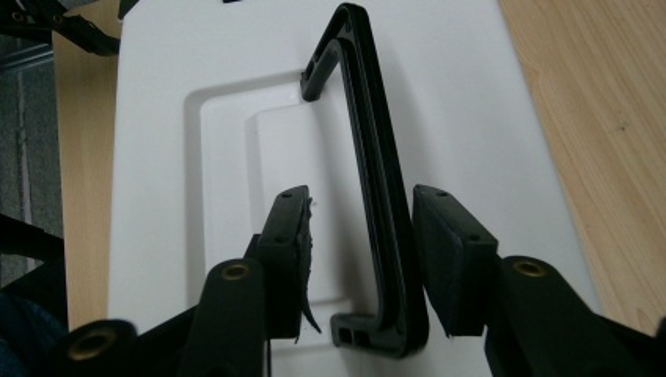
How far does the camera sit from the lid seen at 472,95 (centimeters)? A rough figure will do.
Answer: 17 centimeters
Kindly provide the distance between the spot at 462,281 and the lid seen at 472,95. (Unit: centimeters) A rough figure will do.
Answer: 13 centimeters
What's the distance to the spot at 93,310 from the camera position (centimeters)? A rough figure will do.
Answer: 28 centimeters
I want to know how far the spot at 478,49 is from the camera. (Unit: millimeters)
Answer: 178 millimeters
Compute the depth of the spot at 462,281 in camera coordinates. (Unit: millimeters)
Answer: 73 millimeters
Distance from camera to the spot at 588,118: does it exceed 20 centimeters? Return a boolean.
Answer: true
